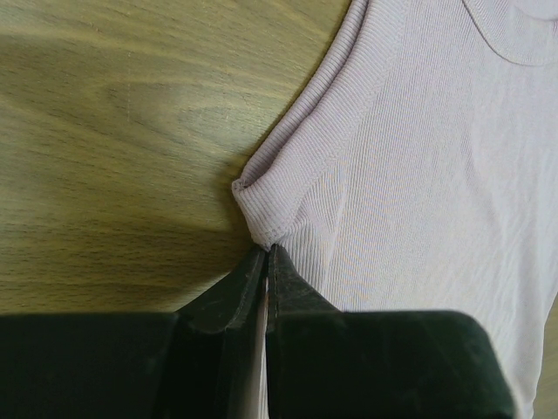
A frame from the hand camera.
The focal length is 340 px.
Estimate the camera's range to the point at (37, 75). Reply in plain English. About 0.096m from the camera.
Estimate the camera's range to the point at (460, 46). Reply in plain English. About 0.177m from the camera.
Estimate the camera's range to the point at (182, 361). Reply in plain English. About 0.038m from the camera.
Estimate the camera's range to the point at (536, 368). Reply in plain English. About 0.331m from the camera.
Estimate the camera's range to the point at (241, 312). Reply in plain English. About 0.075m from the camera.
Estimate the camera's range to the point at (320, 76). Reply in plain English. About 0.140m from the camera.
